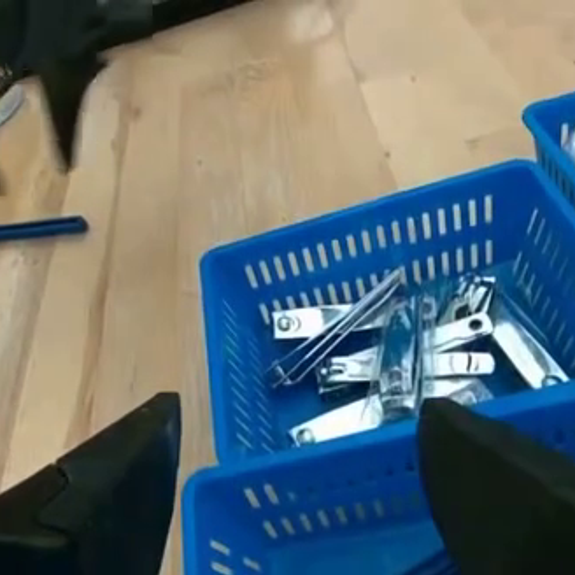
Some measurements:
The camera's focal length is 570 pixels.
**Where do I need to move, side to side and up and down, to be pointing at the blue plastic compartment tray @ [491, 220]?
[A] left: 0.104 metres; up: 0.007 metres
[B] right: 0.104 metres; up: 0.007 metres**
B

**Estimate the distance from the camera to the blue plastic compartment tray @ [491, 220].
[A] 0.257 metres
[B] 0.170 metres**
A

